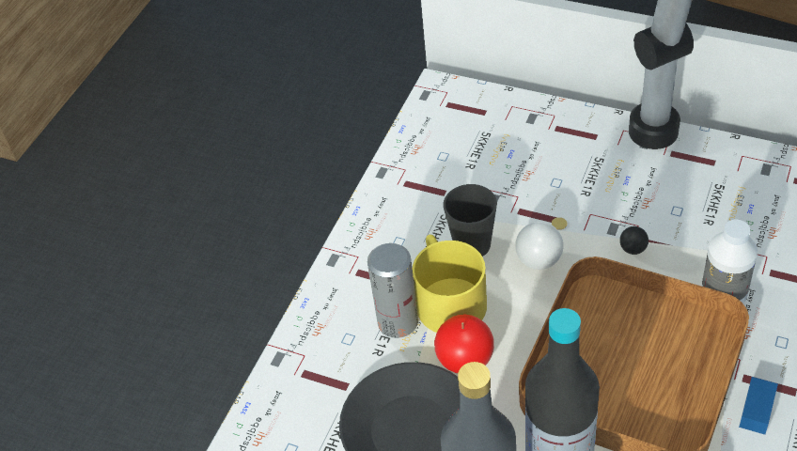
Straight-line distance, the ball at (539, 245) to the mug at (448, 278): 13 centimetres.
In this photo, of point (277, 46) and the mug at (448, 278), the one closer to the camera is the mug at (448, 278).
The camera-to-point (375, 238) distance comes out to 159 centimetres.
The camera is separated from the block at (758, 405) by 135 centimetres.
